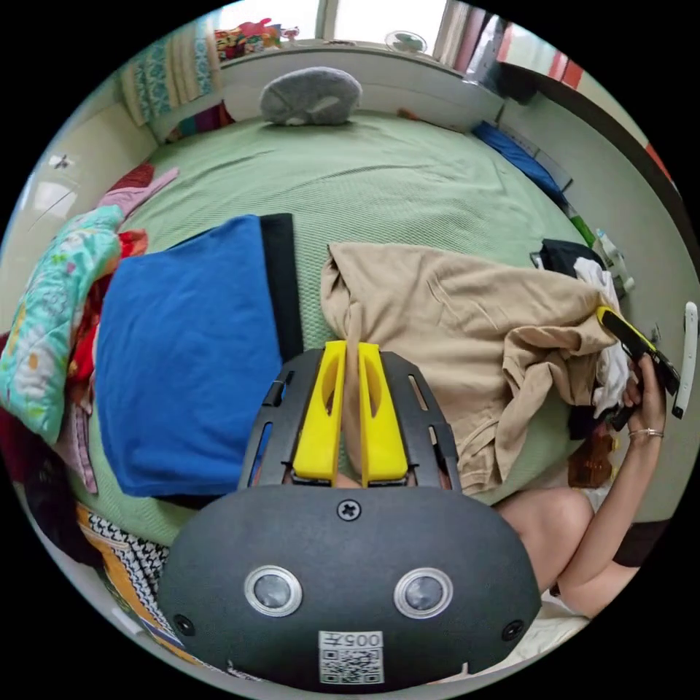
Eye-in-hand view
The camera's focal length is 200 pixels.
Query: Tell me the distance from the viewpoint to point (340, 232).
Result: 30.1 centimeters.
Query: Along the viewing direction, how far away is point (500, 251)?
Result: 33.5 centimeters.
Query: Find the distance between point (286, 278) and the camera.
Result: 24.1 centimeters.
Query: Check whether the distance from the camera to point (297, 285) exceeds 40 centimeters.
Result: Nope.
